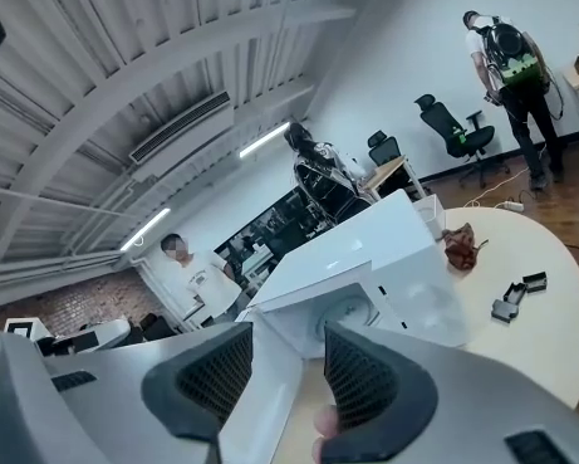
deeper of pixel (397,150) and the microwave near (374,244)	pixel (397,150)
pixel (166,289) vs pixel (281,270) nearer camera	pixel (281,270)
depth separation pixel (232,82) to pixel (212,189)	1.85 m
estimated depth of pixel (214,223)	4.30 m
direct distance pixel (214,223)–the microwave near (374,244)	4.45 m
